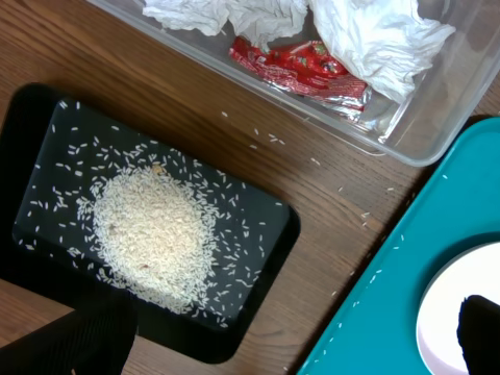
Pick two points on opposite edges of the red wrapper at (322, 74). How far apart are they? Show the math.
Physical size: about 12.4 cm
Edges: (237, 37), (369, 94)
Size in pixels = sqrt((369 - 237)^2 + (94 - 37)^2) = 144 px
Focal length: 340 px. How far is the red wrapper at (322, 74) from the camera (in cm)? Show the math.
Depth = focal length * physical size / size in pixels = 340 * 12.4 / 144 = 29.3 cm
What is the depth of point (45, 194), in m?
0.336
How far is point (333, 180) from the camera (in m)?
0.342
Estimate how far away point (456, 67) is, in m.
0.317
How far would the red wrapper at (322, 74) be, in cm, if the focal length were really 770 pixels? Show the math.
Depth = focal length * physical size / size in pixels = 770 * 12.4 / 144 = 66.3 cm
